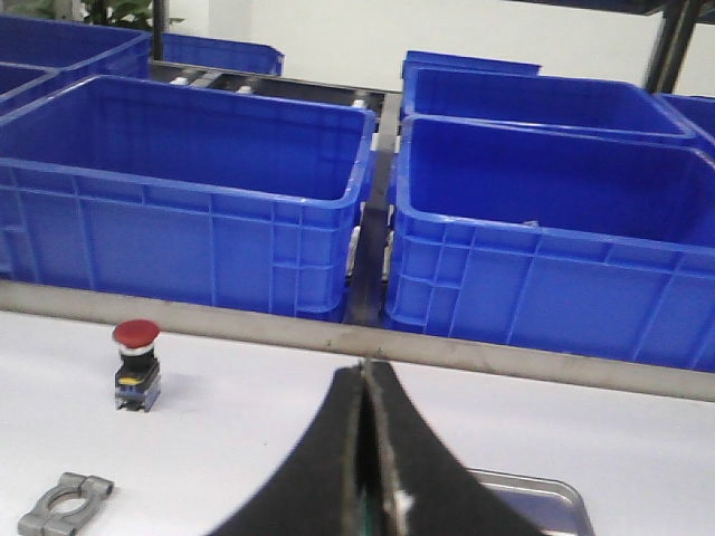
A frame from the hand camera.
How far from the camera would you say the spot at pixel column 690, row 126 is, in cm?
Roughly 84.0 cm.

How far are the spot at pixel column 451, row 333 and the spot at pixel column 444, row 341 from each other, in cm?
Roughly 1.4 cm.

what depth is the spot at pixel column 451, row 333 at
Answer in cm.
Roughly 60.7 cm.

